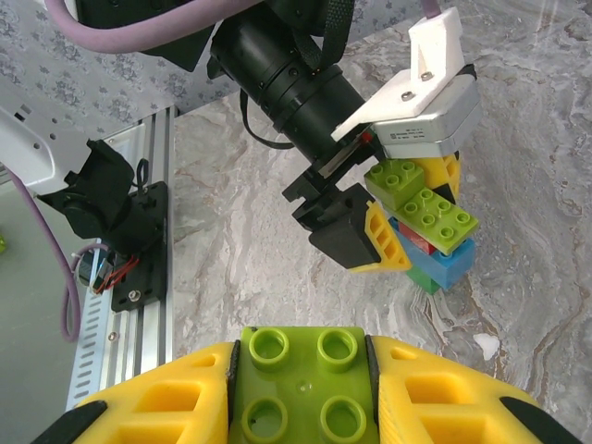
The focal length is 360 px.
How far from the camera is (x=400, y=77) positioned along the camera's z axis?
20.1cm

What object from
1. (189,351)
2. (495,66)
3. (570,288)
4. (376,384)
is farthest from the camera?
(495,66)

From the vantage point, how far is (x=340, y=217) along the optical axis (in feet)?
0.742

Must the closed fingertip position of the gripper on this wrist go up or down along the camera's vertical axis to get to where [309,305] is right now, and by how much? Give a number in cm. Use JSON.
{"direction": "down", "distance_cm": 4.9}

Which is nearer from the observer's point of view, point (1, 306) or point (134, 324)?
point (134, 324)

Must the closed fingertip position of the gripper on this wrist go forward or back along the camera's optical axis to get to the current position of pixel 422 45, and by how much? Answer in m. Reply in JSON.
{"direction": "forward", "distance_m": 0.090}

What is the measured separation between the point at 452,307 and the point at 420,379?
0.280 metres

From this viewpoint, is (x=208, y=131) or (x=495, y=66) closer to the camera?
(x=495, y=66)

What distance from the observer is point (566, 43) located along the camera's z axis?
1.519 feet

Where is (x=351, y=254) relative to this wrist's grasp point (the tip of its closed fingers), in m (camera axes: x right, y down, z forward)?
(0.034, -0.014, 0.144)

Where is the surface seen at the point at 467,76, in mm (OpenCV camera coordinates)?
(86, -74, 180)

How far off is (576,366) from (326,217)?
22.4 cm

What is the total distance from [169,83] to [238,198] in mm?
316

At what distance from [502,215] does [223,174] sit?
14.11 inches

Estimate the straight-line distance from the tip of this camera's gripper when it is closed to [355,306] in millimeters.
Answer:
267

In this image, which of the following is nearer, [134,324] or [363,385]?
[363,385]

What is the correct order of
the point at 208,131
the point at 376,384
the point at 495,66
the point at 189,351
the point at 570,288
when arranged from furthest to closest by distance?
the point at 208,131, the point at 495,66, the point at 189,351, the point at 570,288, the point at 376,384

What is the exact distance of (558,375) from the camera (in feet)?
0.887

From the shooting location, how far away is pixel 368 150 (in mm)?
229

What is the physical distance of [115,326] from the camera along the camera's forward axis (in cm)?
42.6

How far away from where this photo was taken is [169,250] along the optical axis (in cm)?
47.0

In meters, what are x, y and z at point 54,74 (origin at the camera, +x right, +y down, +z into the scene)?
(-0.405, -0.247, 0.595)

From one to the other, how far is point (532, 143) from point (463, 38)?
23.4 cm

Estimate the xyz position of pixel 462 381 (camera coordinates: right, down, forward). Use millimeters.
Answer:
(31, 30, 67)

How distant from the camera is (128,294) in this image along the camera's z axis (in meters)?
0.434

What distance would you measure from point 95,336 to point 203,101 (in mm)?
461

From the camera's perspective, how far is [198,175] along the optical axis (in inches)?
21.25
